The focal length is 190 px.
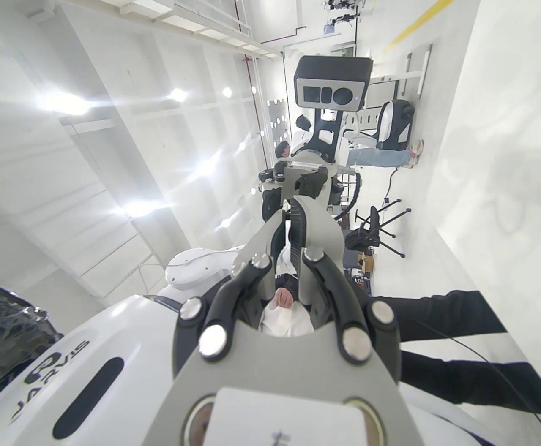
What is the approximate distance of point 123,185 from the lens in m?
2.870

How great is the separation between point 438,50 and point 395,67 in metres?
1.339

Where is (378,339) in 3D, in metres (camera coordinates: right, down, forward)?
(0.030, 0.043, 0.062)

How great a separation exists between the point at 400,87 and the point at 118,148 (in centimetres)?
424.8

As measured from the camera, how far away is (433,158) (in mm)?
1841

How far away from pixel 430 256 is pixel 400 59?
2.797 m

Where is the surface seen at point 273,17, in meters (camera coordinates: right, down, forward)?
(-0.380, -5.502, 5.423)

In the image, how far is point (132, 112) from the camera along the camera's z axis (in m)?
2.871

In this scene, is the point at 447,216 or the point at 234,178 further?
the point at 234,178

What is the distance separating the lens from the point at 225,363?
55 millimetres

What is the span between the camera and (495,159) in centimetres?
23.6

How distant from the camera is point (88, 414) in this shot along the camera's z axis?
0.213 meters

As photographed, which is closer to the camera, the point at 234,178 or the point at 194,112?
the point at 194,112

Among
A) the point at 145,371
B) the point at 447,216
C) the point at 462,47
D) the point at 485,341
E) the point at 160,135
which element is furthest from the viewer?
the point at 160,135

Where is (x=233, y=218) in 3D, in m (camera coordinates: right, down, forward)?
(-1.399, 0.259, 4.951)

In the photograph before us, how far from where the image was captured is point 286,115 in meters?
6.276

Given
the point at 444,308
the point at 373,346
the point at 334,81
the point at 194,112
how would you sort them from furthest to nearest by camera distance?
the point at 194,112 > the point at 444,308 > the point at 334,81 > the point at 373,346

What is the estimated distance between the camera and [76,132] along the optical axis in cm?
241.0

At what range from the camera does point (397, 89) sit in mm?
2729

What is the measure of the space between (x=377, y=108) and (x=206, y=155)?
11.212 feet

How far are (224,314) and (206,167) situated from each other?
4532 mm

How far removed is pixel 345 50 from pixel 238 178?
481.5 cm

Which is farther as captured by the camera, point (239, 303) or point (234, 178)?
point (234, 178)
